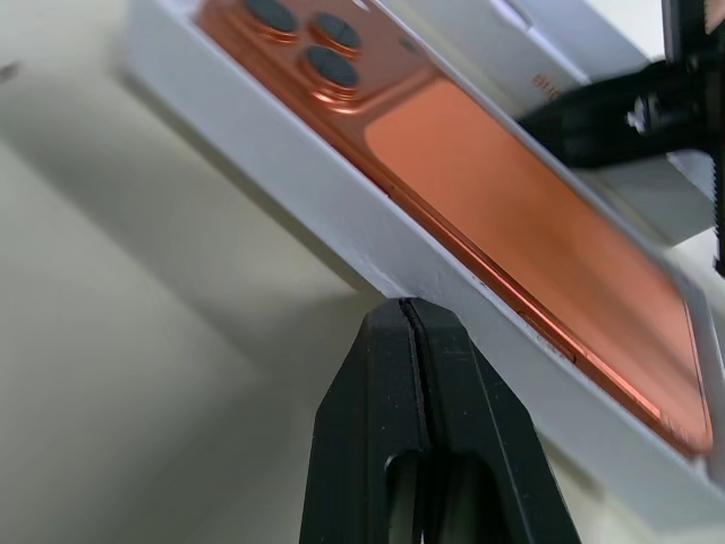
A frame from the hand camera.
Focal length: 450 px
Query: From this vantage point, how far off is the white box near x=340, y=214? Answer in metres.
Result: approx. 0.098 m
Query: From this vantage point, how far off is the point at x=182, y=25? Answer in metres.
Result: approx. 0.093 m
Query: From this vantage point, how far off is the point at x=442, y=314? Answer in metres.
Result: approx. 0.081 m
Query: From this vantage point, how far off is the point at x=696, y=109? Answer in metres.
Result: approx. 0.152 m
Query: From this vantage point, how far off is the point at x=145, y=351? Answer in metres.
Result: approx. 0.087 m
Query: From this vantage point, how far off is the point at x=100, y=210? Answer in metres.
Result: approx. 0.097 m
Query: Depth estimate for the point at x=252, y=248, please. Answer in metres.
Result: approx. 0.107 m
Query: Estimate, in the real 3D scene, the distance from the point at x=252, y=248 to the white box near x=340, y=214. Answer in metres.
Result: approx. 0.024 m
